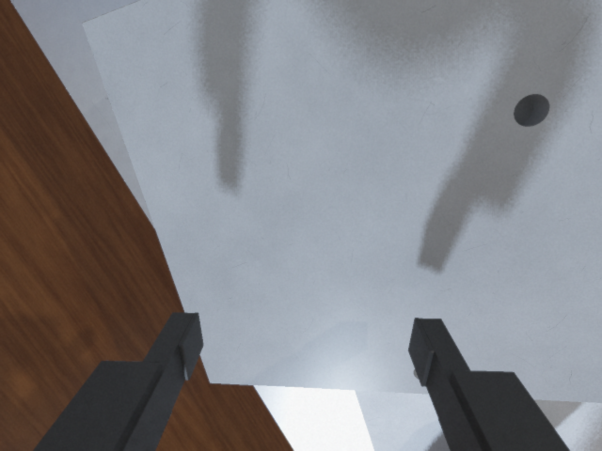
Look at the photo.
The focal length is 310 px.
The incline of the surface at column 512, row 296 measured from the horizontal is 0 deg.
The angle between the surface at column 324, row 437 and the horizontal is 0 deg.
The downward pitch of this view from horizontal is 65 deg.
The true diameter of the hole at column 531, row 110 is 0.4in.
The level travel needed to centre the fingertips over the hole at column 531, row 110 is 4.3in.
